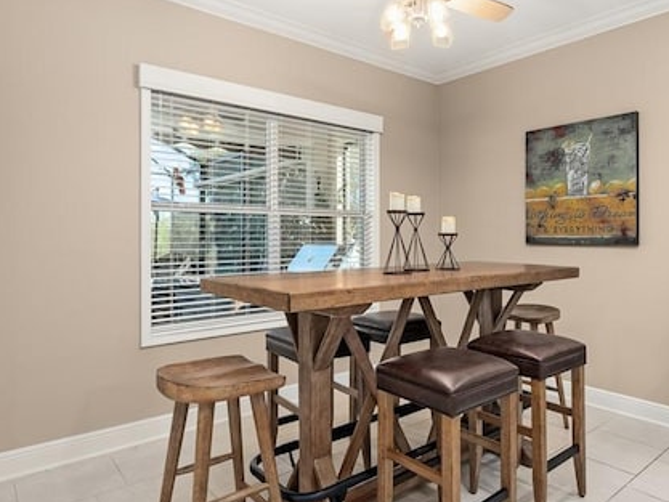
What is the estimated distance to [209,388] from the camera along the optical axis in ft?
5.50

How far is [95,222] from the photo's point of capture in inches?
124

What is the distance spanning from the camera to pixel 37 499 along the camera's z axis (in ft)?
8.56

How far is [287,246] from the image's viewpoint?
3.94 metres

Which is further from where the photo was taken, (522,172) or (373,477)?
(522,172)

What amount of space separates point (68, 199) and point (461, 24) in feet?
9.09

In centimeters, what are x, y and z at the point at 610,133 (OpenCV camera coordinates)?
(189, -81, 336)

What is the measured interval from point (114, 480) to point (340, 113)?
9.49ft

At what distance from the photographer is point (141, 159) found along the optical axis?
327cm

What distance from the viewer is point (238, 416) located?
200cm

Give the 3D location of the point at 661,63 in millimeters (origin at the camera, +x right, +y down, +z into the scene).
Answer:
(2102, -1210, 3132)

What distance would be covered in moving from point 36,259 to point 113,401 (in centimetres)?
91

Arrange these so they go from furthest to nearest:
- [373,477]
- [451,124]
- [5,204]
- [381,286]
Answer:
[451,124], [5,204], [373,477], [381,286]

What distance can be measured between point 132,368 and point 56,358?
1.30 ft

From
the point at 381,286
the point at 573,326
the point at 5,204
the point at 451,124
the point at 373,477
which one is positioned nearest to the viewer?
the point at 381,286

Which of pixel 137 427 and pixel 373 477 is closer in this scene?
pixel 373 477

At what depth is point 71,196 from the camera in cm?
307

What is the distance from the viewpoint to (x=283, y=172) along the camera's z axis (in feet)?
12.8

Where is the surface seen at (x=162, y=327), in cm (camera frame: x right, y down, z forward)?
(-105, 49, 336)

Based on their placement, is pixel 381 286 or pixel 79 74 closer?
pixel 381 286

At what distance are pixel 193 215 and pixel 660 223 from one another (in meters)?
3.03

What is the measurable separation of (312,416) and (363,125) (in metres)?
2.83

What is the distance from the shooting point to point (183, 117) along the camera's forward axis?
345 centimetres
